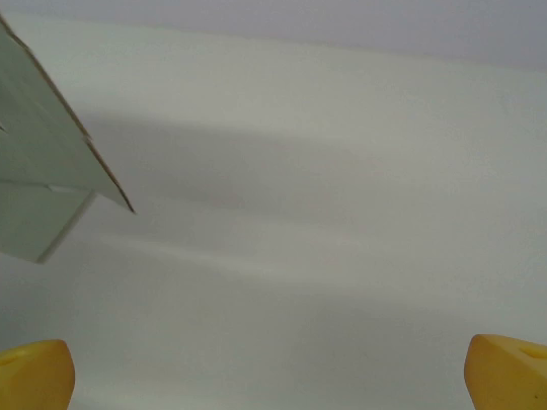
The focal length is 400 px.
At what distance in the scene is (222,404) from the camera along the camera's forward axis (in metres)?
0.249

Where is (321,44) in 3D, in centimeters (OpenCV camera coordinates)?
(6.5, -21.8, 53.8)

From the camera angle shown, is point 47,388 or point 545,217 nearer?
point 47,388

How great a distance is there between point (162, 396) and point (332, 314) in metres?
0.129

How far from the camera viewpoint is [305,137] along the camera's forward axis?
1.373 feet

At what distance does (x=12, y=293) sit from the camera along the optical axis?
296 mm

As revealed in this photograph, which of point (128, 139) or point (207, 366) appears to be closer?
point (207, 366)

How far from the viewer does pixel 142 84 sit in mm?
479

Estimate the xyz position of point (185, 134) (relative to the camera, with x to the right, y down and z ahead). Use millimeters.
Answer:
(-93, -75, 419)

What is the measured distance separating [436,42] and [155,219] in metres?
0.397

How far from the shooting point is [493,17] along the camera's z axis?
1.481ft

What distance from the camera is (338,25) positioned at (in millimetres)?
511

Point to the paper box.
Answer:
[8,148]

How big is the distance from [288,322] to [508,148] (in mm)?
299

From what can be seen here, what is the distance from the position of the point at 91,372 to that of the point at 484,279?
0.296m

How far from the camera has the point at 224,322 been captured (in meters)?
0.285

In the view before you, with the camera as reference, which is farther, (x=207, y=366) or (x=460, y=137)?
(x=460, y=137)

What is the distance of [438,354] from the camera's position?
272mm
